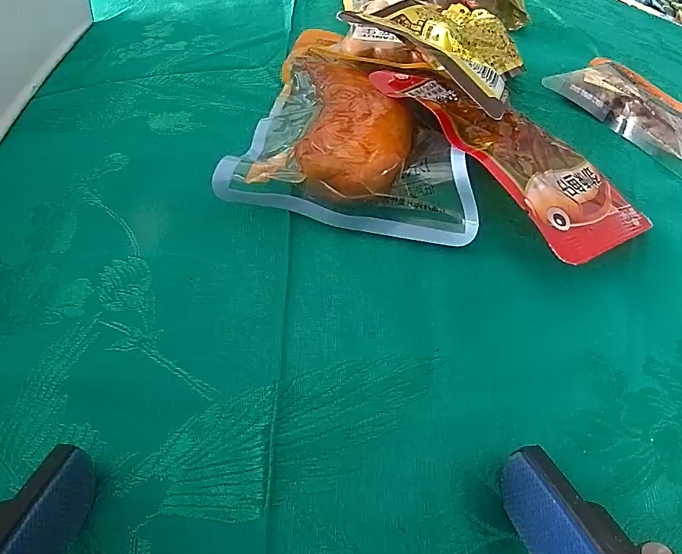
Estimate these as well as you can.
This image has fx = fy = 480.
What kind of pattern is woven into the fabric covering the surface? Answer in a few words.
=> A flower and leaf pattern
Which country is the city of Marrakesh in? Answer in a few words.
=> Morocco
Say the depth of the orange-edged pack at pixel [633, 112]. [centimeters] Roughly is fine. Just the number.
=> 23
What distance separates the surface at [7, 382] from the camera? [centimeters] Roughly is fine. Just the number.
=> 12
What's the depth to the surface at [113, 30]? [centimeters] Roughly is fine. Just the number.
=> 29
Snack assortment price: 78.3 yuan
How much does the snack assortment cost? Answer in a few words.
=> 78.3 yuan
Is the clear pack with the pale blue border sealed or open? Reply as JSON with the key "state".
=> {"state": "sealed"}
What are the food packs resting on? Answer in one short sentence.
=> The food packs are resting on a green cloth.
